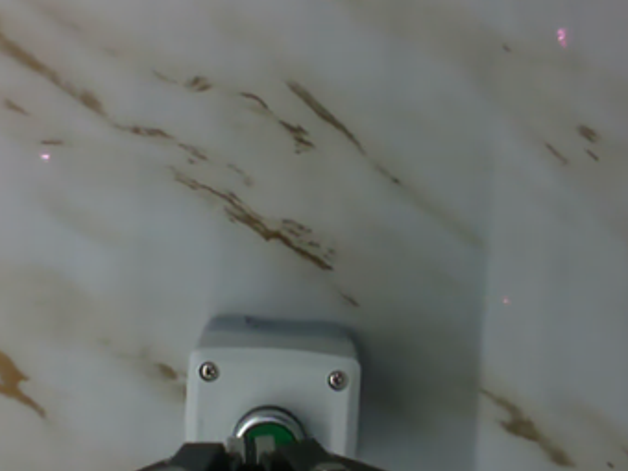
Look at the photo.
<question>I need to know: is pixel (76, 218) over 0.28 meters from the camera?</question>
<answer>Yep</answer>
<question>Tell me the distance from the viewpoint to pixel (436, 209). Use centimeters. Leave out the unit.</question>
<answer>39.6</answer>
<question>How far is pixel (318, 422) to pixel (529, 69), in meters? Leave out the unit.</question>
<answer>0.190</answer>
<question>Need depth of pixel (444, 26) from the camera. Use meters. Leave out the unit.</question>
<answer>0.390</answer>
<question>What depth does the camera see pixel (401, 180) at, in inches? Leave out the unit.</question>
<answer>15.5</answer>
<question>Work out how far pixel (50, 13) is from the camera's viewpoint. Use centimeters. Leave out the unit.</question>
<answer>38.4</answer>
